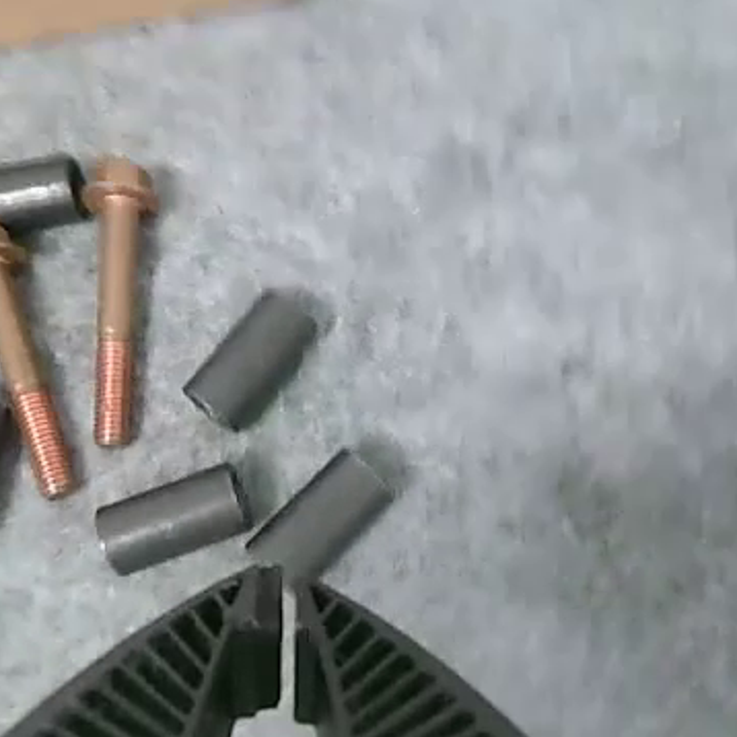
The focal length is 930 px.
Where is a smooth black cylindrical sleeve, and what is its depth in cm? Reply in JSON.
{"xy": [196, 511], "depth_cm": 21.7}
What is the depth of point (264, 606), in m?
0.121
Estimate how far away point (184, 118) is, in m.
0.262
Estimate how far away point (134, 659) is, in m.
0.110
